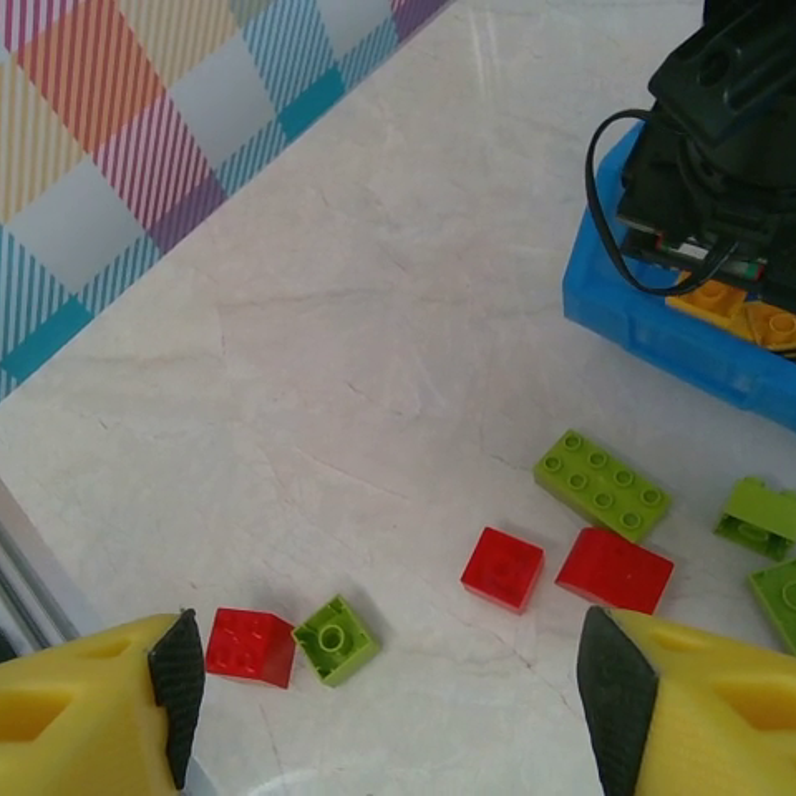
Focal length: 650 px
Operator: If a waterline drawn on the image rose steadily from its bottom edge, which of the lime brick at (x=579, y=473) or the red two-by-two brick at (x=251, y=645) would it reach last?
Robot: the lime brick
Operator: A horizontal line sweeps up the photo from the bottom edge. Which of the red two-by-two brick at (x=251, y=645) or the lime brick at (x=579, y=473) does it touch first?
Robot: the red two-by-two brick
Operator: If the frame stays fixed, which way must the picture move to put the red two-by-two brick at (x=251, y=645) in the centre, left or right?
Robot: right
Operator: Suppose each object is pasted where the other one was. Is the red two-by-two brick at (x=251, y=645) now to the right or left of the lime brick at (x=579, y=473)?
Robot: right
